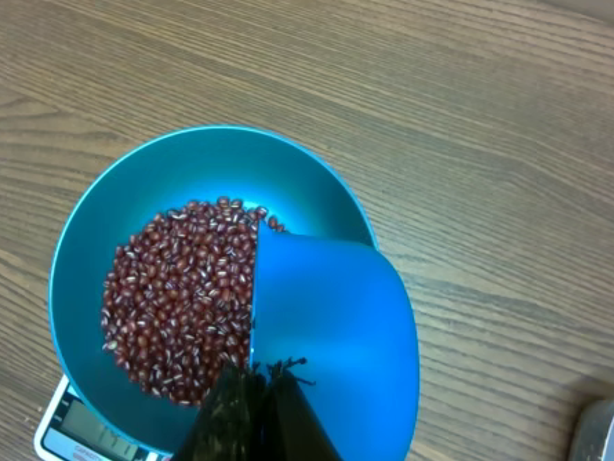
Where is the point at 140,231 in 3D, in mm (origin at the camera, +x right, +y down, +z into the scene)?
(-104, 0, 270)

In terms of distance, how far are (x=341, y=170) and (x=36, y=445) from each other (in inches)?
11.03

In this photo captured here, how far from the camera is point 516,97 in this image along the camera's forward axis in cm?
37.0

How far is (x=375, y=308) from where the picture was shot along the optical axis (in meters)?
0.11

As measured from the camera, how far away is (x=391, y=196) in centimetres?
34.2

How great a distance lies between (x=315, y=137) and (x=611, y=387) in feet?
0.88

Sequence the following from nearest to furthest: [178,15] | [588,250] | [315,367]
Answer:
[315,367]
[588,250]
[178,15]

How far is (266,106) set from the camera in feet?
1.16

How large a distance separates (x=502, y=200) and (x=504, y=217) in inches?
0.51

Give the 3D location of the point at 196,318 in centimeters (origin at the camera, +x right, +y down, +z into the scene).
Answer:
(-6.5, 5.2, 25.9)

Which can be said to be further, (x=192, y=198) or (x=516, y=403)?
(x=516, y=403)

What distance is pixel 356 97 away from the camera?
0.36 meters

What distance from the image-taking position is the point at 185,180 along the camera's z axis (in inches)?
10.57

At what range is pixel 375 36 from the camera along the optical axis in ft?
1.24

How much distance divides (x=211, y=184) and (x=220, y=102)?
0.346 ft

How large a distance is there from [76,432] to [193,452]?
0.27 m

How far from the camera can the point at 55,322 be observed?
0.21 meters

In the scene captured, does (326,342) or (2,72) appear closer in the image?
(326,342)

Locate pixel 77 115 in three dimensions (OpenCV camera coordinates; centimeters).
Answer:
(-18.4, -9.3, 34.3)

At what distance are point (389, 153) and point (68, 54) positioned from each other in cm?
27.7

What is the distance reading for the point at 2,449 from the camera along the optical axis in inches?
11.08

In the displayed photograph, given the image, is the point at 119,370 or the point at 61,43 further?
the point at 61,43

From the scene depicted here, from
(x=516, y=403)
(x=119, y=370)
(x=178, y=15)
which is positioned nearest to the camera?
(x=119, y=370)
